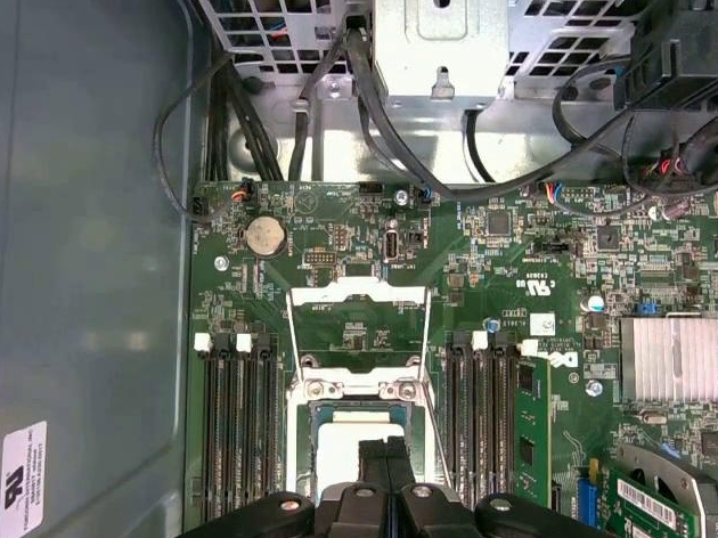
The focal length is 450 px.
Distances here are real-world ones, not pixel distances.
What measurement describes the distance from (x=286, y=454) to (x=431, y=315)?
10.3cm

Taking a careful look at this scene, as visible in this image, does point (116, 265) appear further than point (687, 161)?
No

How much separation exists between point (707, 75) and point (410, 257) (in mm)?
140

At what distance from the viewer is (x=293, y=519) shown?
9.4 centimetres

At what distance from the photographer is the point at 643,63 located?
18.0 cm

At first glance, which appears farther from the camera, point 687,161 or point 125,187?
point 687,161

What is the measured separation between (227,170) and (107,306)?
117 mm

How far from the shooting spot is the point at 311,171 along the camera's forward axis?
257 mm

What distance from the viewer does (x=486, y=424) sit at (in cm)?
22.7

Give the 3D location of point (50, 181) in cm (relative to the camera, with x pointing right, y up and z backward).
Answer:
(-9.0, 2.6, -13.1)

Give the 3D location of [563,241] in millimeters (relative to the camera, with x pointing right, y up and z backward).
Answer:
(108, 15, -238)

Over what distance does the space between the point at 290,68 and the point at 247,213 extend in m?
0.083

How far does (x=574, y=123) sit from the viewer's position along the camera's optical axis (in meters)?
0.258

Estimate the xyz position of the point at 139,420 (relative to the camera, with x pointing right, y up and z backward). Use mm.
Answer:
(-93, -64, -189)

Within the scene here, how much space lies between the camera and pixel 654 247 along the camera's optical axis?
0.238 metres

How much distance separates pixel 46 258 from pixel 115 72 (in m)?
0.079

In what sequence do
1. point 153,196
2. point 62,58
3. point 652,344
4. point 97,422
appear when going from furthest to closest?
point 652,344, point 153,196, point 97,422, point 62,58

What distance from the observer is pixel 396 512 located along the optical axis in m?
0.107

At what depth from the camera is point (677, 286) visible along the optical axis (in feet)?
0.774

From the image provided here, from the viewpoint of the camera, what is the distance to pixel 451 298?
23.6cm

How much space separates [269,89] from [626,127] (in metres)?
0.198

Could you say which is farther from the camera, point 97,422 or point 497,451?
point 497,451

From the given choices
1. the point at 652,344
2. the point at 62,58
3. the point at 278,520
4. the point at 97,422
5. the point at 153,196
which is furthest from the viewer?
the point at 652,344
